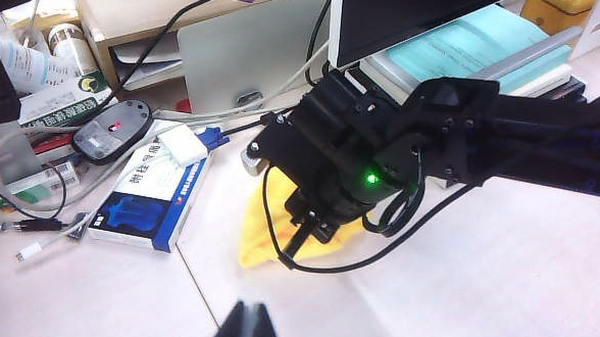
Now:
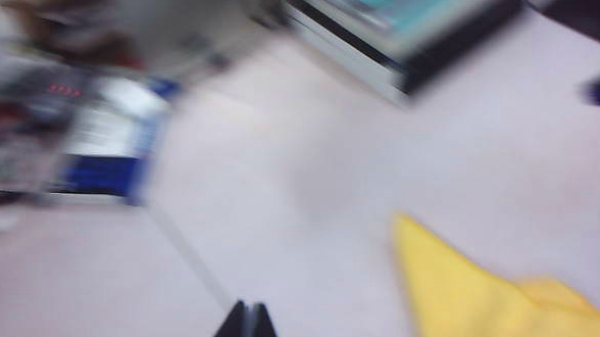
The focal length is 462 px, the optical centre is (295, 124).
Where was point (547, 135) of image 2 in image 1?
[599, 245]
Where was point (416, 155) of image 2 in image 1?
[459, 246]
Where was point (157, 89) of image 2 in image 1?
[206, 137]
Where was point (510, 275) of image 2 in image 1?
out of view
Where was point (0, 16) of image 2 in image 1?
[69, 47]
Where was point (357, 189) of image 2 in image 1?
[394, 273]
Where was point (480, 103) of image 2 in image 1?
[530, 200]
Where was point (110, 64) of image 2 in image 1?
[165, 108]
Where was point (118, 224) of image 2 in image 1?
[148, 271]
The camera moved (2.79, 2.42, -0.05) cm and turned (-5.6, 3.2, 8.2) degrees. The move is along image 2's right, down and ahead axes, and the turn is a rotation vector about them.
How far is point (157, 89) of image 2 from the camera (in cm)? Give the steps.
Match in image 1: (206, 137)
Lens distortion: small
With the camera's turn undone = (206, 137) rotated by (5.6, -3.2, -8.2) degrees = (178, 106)
Parallax in x = 178 - 157 = 21 px
Pixels from centre = 178 - 295 = -117 px
Depth = (focal length * move right - pixels from centre * move ahead) / parallax = (462 * 2.79 - (-117) * (-0.05)) / 21 = (1288.98 - 5.85) / 21 = 1283.13 / 21 = 61.1 cm
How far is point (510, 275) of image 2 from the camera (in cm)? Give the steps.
Match in image 1: out of view, so can't triangulate
Depth: about 45.8 cm
